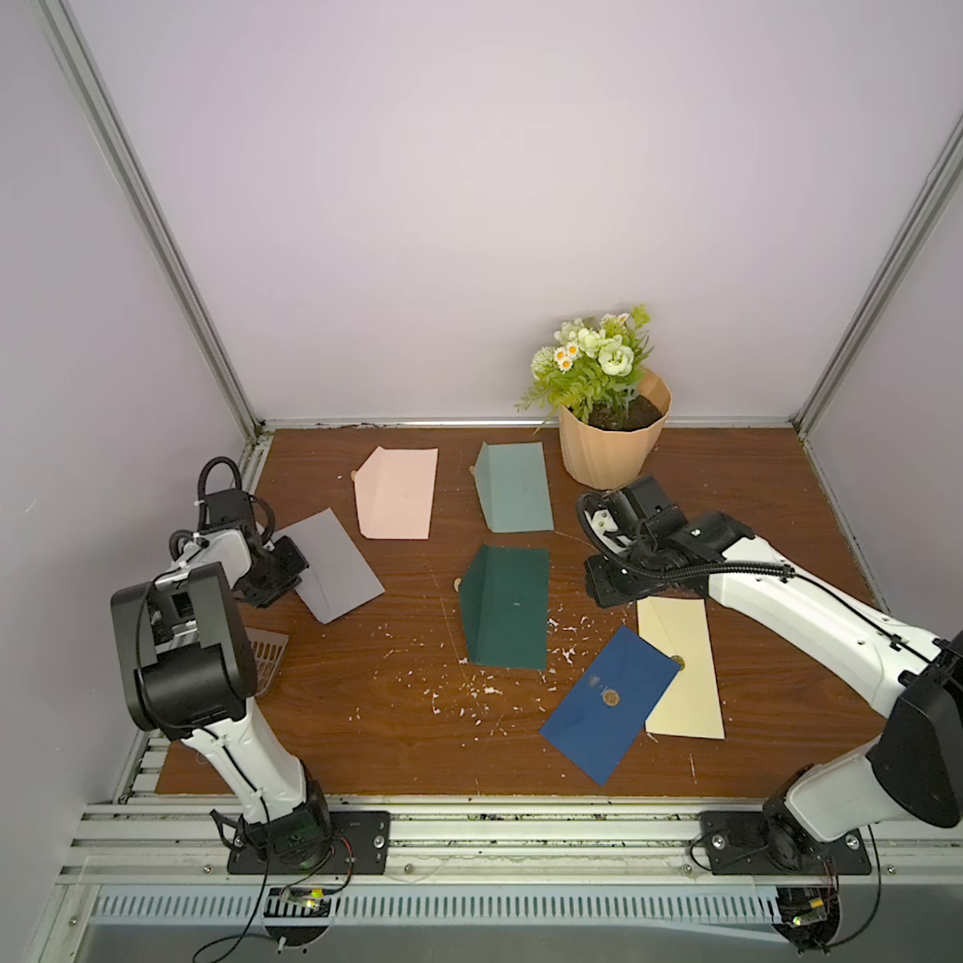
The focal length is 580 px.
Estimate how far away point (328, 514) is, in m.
1.097
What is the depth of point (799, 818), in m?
0.630
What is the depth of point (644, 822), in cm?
78.3
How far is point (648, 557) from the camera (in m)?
0.621
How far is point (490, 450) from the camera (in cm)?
119.5
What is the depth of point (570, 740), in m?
0.831
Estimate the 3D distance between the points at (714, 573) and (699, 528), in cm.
5.6
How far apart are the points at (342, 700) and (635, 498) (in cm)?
54.9
